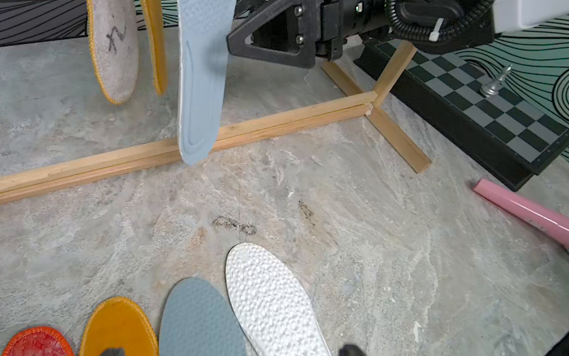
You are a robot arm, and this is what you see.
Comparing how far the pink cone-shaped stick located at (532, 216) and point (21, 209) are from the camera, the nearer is point (21, 209).
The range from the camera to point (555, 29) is 0.702 m.
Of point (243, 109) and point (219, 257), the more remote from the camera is point (243, 109).
